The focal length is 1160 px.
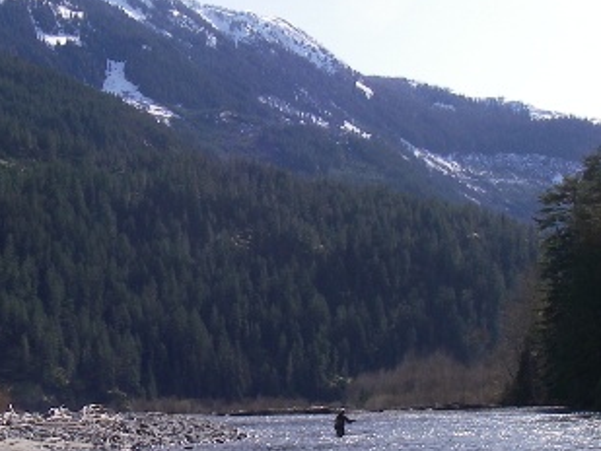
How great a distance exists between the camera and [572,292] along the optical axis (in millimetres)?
76978

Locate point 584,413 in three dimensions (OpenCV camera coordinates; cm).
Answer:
(1582, 1058, 6677)

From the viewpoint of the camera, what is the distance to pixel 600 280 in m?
74.0

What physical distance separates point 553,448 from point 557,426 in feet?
48.3

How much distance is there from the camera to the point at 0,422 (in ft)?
193

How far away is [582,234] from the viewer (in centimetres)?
7877

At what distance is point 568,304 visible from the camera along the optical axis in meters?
77.4

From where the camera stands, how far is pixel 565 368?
7971 cm

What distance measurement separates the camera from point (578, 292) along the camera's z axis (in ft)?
249

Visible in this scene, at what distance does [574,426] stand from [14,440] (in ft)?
79.0

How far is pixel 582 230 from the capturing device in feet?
259

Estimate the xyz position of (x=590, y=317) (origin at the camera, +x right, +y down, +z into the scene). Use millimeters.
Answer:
(17988, 5840, 74769)

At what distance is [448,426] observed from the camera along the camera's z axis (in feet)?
209

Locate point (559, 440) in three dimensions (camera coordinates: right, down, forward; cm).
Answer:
(924, 776, 4265)
